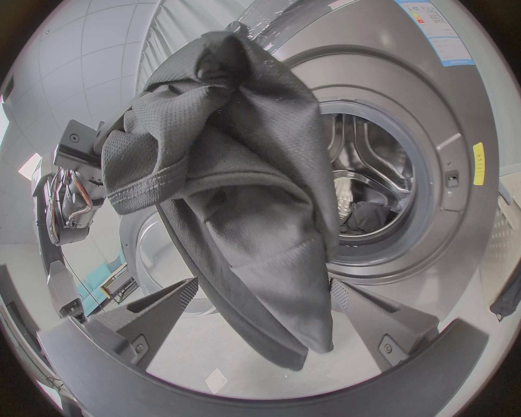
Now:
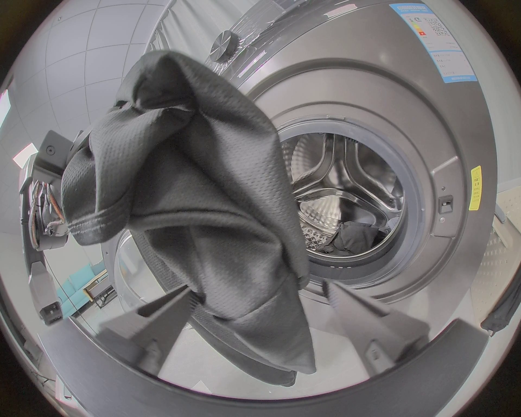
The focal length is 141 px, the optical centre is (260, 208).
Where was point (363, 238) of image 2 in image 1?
[375, 217]
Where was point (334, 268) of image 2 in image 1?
[349, 247]
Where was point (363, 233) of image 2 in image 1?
[376, 213]
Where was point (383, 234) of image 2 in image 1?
[395, 213]
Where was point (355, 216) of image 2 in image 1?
[367, 198]
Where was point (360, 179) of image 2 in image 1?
[371, 161]
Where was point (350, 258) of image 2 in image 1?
[364, 236]
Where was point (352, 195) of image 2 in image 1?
[363, 177]
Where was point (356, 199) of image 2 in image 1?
[368, 180]
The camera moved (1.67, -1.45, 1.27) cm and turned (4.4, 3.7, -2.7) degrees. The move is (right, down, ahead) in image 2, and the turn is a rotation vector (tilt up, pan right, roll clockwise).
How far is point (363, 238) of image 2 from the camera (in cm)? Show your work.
Match in image 1: (375, 217)
Lens distortion: too large to triangulate
Depth by eye ≈ 31.4 cm
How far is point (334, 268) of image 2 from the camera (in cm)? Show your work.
Match in image 1: (349, 247)
Lens distortion: too large to triangulate
Depth by eye ≈ 29.5 cm
